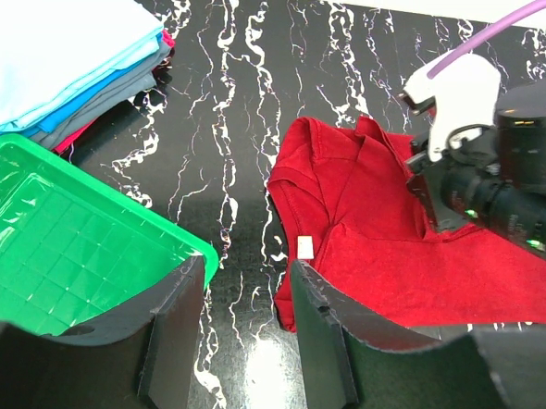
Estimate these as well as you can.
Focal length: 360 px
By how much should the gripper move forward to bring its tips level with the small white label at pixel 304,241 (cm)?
Around 17.2 cm.
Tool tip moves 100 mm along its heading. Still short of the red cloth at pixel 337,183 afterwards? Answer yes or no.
Yes.
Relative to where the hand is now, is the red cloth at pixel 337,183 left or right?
Right.
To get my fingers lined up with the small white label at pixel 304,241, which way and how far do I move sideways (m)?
Right by 0.061 m.
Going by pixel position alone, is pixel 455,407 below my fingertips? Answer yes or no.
Yes.
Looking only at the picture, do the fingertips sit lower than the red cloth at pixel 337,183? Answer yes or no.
Yes.
